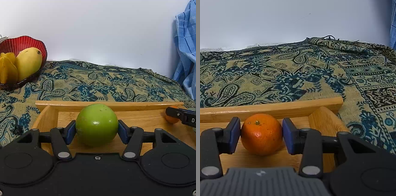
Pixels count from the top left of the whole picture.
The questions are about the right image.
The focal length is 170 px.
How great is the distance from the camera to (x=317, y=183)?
5.5cm

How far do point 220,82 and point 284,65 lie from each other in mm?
128

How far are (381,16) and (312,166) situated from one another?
617 mm

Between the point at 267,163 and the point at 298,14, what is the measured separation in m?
0.452

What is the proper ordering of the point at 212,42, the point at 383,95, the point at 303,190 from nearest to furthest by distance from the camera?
the point at 303,190
the point at 383,95
the point at 212,42

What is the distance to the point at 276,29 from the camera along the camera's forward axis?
49.9cm

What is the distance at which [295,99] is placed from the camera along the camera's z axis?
25.1 cm

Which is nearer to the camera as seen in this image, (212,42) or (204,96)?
(204,96)

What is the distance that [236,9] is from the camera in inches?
17.43

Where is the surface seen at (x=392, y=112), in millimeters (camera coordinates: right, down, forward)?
(137, 24, 222)

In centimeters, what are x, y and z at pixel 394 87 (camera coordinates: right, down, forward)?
(17.4, -1.4, 27.3)

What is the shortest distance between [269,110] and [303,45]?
28.3 centimetres

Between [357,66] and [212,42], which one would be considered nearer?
[357,66]

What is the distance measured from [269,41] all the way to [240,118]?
38.1 centimetres

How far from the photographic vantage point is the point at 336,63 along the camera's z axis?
34.1 centimetres

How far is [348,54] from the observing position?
0.382 metres

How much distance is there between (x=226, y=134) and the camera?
0.096 meters

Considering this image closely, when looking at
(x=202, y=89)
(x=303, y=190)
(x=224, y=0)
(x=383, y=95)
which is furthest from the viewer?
(x=224, y=0)

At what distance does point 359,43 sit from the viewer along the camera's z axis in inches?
16.65

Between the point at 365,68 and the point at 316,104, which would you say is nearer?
the point at 316,104

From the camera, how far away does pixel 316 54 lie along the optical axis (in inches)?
14.92

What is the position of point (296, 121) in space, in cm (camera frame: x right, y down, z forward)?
(-0.2, 2.7, 20.2)

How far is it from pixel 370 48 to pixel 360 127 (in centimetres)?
28.3
